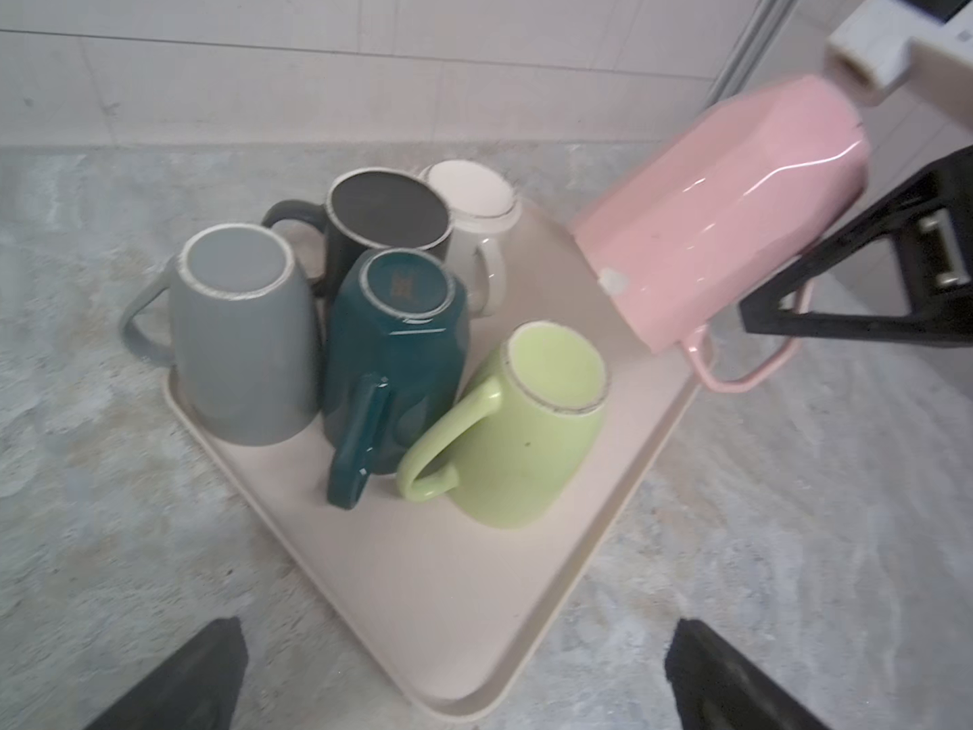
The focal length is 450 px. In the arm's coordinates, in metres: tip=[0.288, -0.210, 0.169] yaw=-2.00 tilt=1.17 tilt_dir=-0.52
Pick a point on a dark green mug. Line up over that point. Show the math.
Dark green mug: pixel (399, 319)
Spot straight below the gripper: (379, 725)
Error right in the picture ~ -0.016 m (measured in the arm's xy plane; from this camera angle, the point appears right of the landing spot)
Error up in the picture ~ 0.133 m
Picture right, in the arm's axes = (cos(yaw), sin(yaw)) = (cos(-2.00), sin(-2.00)) = (-0.416, -0.909)
Picture up, in the arm's axes = (-sin(yaw), cos(yaw)) = (0.909, -0.416)
Move = error right * picture right + error up * picture up = -0.016 * (-0.416, -0.909) + 0.133 * (0.909, -0.416) = (0.128, -0.041) m
Goal = tip + move = (0.288, -0.210) + (0.128, -0.041) = (0.416, -0.251) m
Distance to move = sqrt(0.128**2 + (-0.041)**2) = 0.134 m
Lined up to begin with (within 0.02 m)? 0.134 >= 0.02, so no
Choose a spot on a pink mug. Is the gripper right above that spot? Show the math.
Pink mug: pixel (750, 184)
Spot straight below the gripper: (379, 725)
Error right in the picture ~ 0.121 m
Error up in the picture ~ 0.160 m
Picture right, in the arm's axes = (cos(yaw), sin(yaw)) = (cos(-2.00), sin(-2.00)) = (-0.416, -0.909)
Picture up, in the arm's axes = (-sin(yaw), cos(yaw)) = (0.909, -0.416)
Move = error right * picture right + error up * picture up = 0.121 * (-0.416, -0.909) + 0.160 * (0.909, -0.416) = (0.095, -0.177) m
Goal = tip + move = (0.288, -0.210) + (0.095, -0.177) = (0.383, -0.387) m
Distance to move = sqrt(0.095**2 + (-0.177)**2) = 0.201 m
Lined up (within 0.02 m)? 0.201 >= 0.02, so no
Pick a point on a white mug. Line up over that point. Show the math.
White mug: pixel (480, 195)
Spot straight below the gripper: (379, 725)
Error right in the picture ~ 0.035 m
Error up in the picture ~ 0.292 m
Picture right, in the arm's axes = (cos(yaw), sin(yaw)) = (cos(-2.00), sin(-2.00)) = (-0.416, -0.909)
Picture up, in the arm's axes = (-sin(yaw), cos(yaw)) = (0.909, -0.416)
Move = error right * picture right + error up * picture up = 0.035 * (-0.416, -0.909) + 0.292 * (0.909, -0.416) = (0.251, -0.153) m
Goal = tip + move = (0.288, -0.210) + (0.251, -0.153) = (0.539, -0.363) m
Distance to move = sqrt(0.251**2 + (-0.153)**2) = 0.294 m
Lined up to begin with (within 0.02 m)? 0.294 >= 0.02, so no
